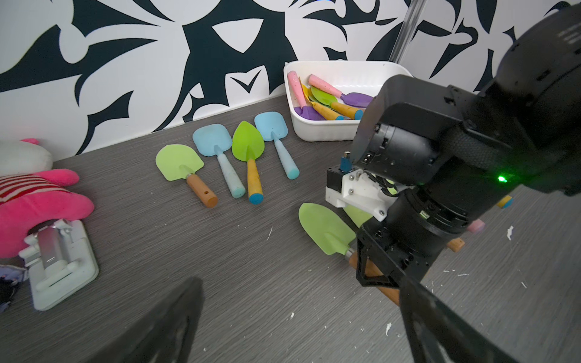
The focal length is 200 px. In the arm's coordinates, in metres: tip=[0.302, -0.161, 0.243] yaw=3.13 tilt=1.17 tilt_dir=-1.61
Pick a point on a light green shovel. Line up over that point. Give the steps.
Light green shovel: at (326, 229)
Spot straight below the gripper: (286, 334)
Error right in the image ≈ 0.063 m
Error up in the image ≈ 0.128 m
Image right, in the arm's axes = (cos(yaw), sin(yaw)) = (cos(3.13), sin(3.13)) = (-1.000, 0.012)
Image up, in the arm's axes = (-sin(yaw), cos(yaw)) = (-0.012, -1.000)
Move = error right × image right + error up × image up = 0.063 × (-1.000, 0.012) + 0.128 × (-0.012, -1.000) = (-0.065, -0.127) m
New position = tip + move = (0.302, -0.161) + (-0.065, -0.127) = (0.237, -0.288) m
Length of the move = √((-0.065)² + (-0.127)²) = 0.143 m
Lined up before moving (within 0.02 m)? 0.143 ≥ 0.02, so no
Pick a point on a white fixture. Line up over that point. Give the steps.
White fixture: at (59, 267)
Spot straight below the gripper: (286, 334)
Error right in the image ≈ -0.305 m
Error up in the image ≈ 0.064 m
Image right, in the arm's axes = (cos(yaw), sin(yaw)) = (cos(3.13), sin(3.13)) = (-1.000, 0.012)
Image up, in the arm's axes = (-sin(yaw), cos(yaw)) = (-0.012, -1.000)
Move = error right × image right + error up × image up = -0.305 × (-1.000, 0.012) + 0.064 × (-0.012, -1.000) = (0.304, -0.068) m
New position = tip + move = (0.302, -0.161) + (0.304, -0.068) = (0.606, -0.229) m
Length of the move = √(0.304² + (-0.068)²) = 0.312 m
Lined up before moving (within 0.02 m)? 0.312 ≥ 0.02, so no
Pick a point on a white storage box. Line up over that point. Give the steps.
White storage box: at (324, 133)
Spot straight below the gripper: (286, 334)
Error right in the image ≈ 0.073 m
Error up in the image ≈ 0.330 m
Image right, in the arm's axes = (cos(yaw), sin(yaw)) = (cos(3.13), sin(3.13)) = (-1.000, 0.012)
Image up, in the arm's axes = (-sin(yaw), cos(yaw)) = (-0.012, -1.000)
Move = error right × image right + error up × image up = 0.073 × (-1.000, 0.012) + 0.330 × (-0.012, -1.000) = (-0.077, -0.329) m
New position = tip + move = (0.302, -0.161) + (-0.077, -0.329) = (0.225, -0.490) m
Length of the move = √((-0.077)² + (-0.329)²) = 0.338 m
Lined up before moving (within 0.02 m)? 0.338 ≥ 0.02, so no
